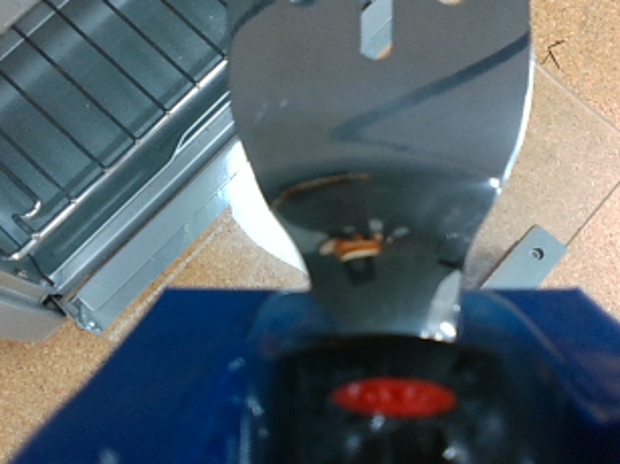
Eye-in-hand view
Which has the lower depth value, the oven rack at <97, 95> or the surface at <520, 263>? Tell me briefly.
It looks like the oven rack at <97, 95> is nearer.
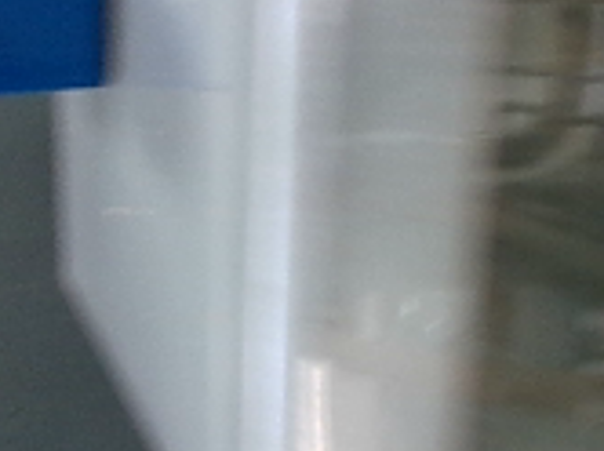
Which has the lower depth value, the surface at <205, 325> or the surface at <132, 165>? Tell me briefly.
It looks like the surface at <205, 325> is nearer.
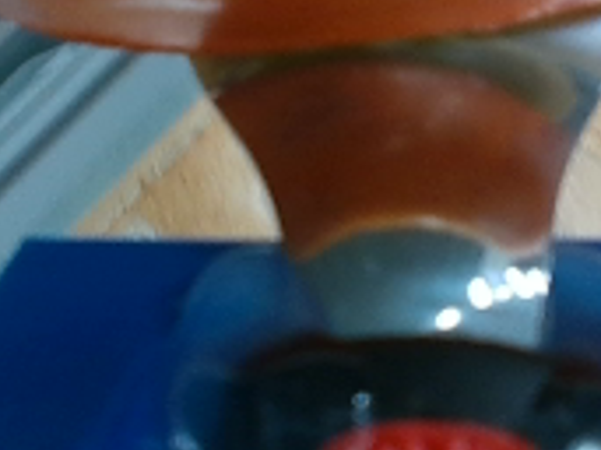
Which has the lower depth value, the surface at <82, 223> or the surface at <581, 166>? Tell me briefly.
It looks like the surface at <82, 223> is nearer.
